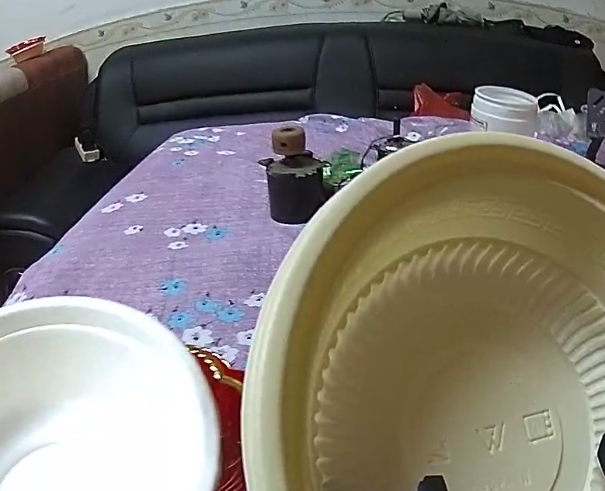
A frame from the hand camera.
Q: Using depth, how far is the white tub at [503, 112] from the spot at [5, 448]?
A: Estimated: 56.7 centimetres.
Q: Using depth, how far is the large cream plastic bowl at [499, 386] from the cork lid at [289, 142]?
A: Estimated: 37.2 centimetres.
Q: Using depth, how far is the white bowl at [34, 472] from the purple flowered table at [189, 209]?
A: Estimated: 39.1 centimetres.
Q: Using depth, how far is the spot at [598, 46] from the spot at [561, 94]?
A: Estimated: 40.3 centimetres.
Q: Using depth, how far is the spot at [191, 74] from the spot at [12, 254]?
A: Estimated: 80.0 centimetres.
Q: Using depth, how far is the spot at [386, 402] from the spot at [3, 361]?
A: Estimated: 17.1 centimetres.
